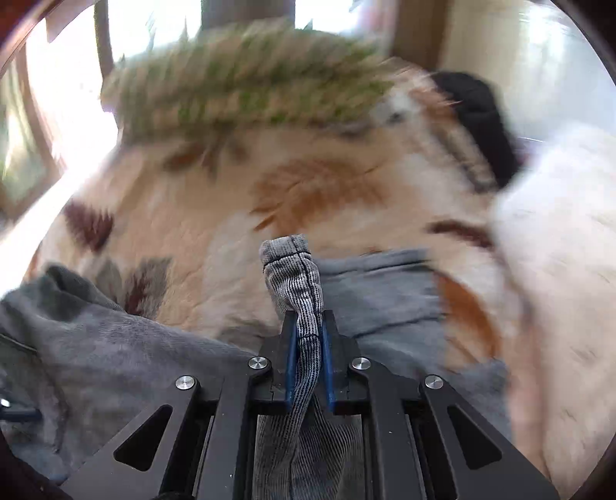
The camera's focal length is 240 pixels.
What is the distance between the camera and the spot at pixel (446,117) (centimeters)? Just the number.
27.8
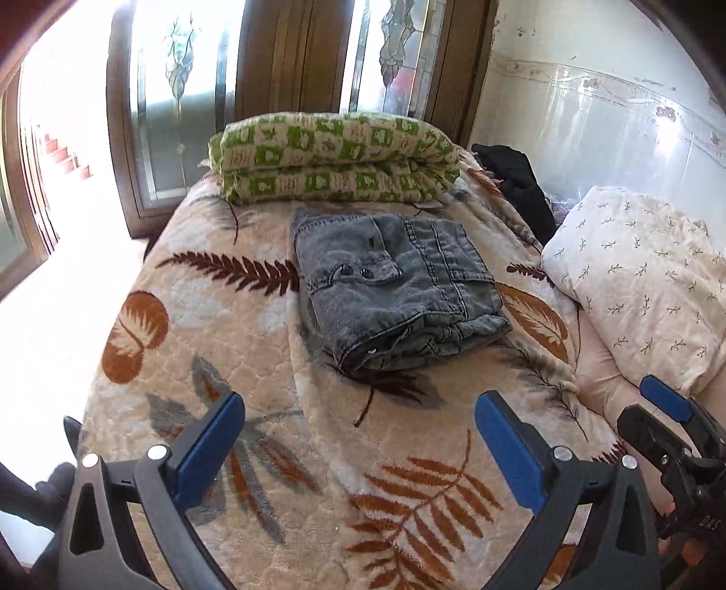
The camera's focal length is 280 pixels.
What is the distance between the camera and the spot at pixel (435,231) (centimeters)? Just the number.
33.3
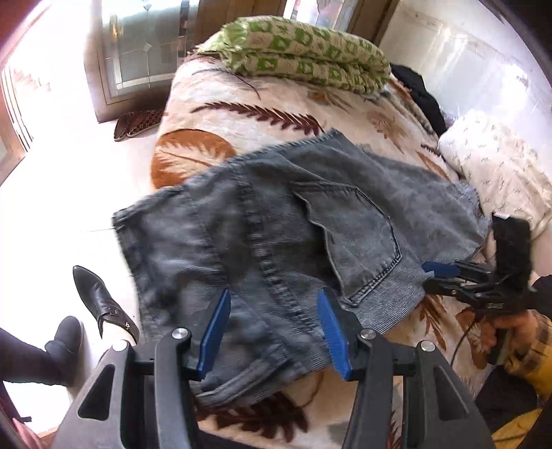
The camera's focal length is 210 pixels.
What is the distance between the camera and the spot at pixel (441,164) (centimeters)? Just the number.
41.8
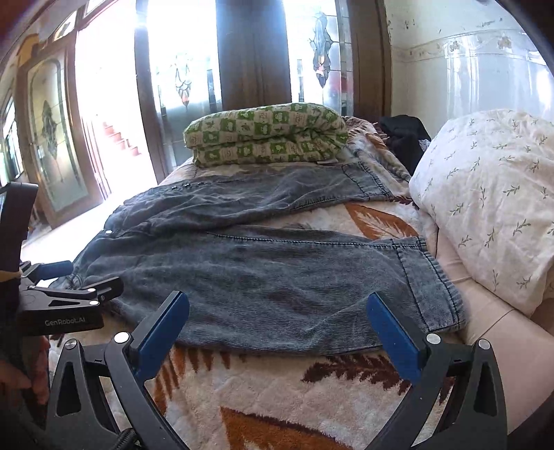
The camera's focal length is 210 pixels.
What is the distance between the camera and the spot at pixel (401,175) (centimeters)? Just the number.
43.3
